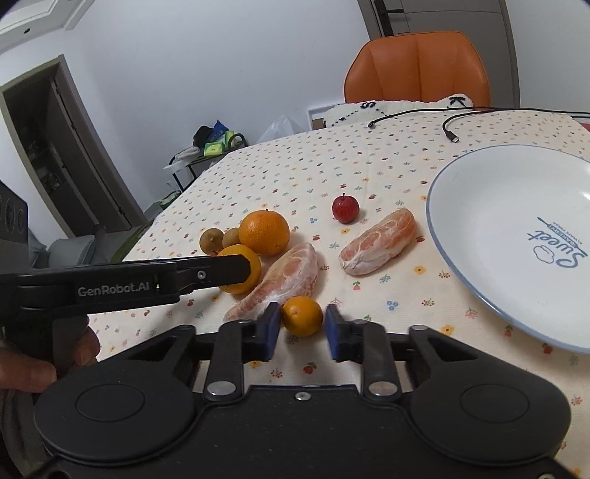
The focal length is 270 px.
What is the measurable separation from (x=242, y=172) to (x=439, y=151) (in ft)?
1.01

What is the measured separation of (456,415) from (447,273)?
0.467 ft

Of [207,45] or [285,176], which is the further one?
[207,45]

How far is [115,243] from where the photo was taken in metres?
2.45

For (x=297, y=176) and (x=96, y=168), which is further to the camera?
(x=96, y=168)

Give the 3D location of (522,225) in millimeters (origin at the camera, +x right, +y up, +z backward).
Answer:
(171, 14, -165)

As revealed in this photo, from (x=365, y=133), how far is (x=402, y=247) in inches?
11.33

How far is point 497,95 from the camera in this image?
3.871ft

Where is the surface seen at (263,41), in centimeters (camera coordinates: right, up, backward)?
(-25.1, 125.8, -136.7)

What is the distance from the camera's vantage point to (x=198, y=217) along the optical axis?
358 millimetres

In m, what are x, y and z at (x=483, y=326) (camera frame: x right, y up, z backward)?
(0.104, -0.048, -0.130)

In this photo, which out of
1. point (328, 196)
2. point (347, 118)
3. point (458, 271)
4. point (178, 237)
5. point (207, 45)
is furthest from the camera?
point (207, 45)

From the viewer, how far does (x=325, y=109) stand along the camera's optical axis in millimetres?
1593

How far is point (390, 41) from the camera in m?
0.70

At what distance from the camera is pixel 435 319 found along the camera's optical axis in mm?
147

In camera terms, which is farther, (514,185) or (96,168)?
(96,168)

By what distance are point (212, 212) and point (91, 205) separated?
3269mm

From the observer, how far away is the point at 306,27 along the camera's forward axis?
1.26 metres

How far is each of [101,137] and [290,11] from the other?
6.807 ft

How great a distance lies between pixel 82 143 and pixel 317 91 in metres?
2.37

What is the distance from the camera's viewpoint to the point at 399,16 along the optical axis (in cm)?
107.1

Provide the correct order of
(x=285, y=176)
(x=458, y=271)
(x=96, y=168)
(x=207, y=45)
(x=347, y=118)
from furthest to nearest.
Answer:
1. (x=96, y=168)
2. (x=207, y=45)
3. (x=347, y=118)
4. (x=285, y=176)
5. (x=458, y=271)

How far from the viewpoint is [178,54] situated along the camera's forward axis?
58.40 inches
